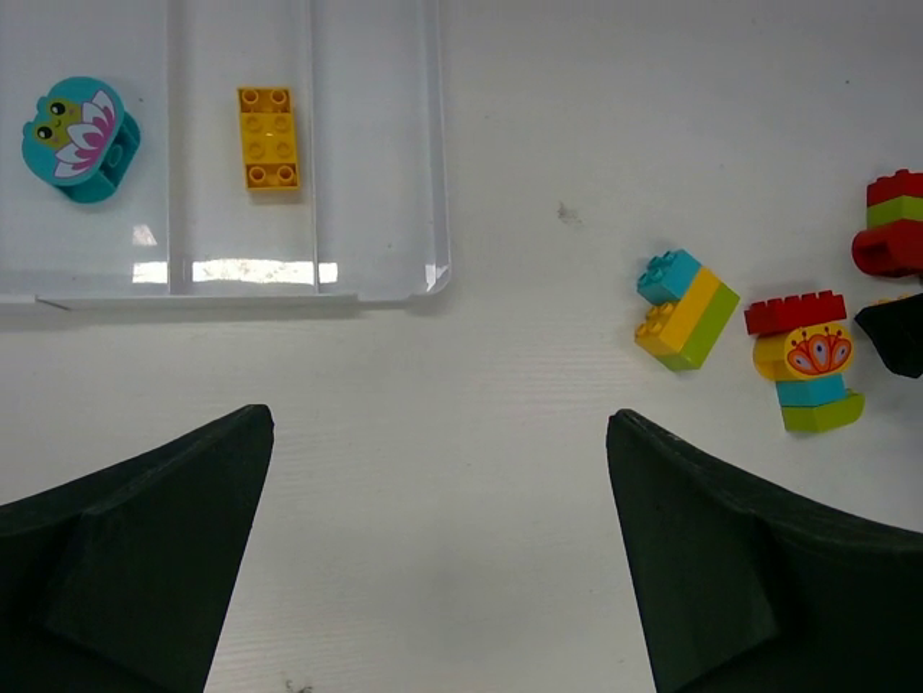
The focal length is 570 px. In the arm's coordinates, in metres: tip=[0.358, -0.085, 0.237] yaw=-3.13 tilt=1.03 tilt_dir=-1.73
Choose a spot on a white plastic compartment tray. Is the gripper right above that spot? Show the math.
White plastic compartment tray: pixel (180, 237)
Where the gripper would land: (358, 423)
Error right in the picture ≈ -0.111 m
Error up in the picture ≈ 0.112 m
Picture right, in the arm's axes = (cos(yaw), sin(yaw)) = (cos(-3.13), sin(-3.13)) = (-1.000, -0.012)
Picture up, in the arm's axes = (-sin(yaw), cos(yaw)) = (0.012, -1.000)
Move = error right × picture right + error up × picture up = -0.111 × (-1.000, -0.012) + 0.112 × (0.012, -1.000) = (0.112, -0.111) m
New position = tip + move = (0.358, -0.085) + (0.112, -0.111) = (0.470, -0.196) m
Length of the move = √(0.112² + (-0.111)²) = 0.158 m
Lined up (within 0.02 m)? 0.158 ≥ 0.02, so no
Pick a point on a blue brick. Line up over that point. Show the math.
Blue brick: pixel (668, 277)
Where the gripper would land: (358, 423)
Error right in the picture ≈ 0.203 m
Error up in the picture ≈ 0.100 m
Picture right, in the arm's axes = (cos(yaw), sin(yaw)) = (cos(-3.13), sin(-3.13)) = (-1.000, -0.012)
Picture up, in the arm's axes = (-sin(yaw), cos(yaw)) = (0.012, -1.000)
Move = error right × picture right + error up × picture up = 0.203 × (-1.000, -0.012) + 0.100 × (0.012, -1.000) = (-0.202, -0.102) m
New position = tip + move = (0.358, -0.085) + (-0.202, -0.102) = (0.156, -0.187) m
Length of the move = √((-0.202)² + (-0.102)²) = 0.226 m
Already lined up (within 0.02 m)? 0.226 ≥ 0.02, so no
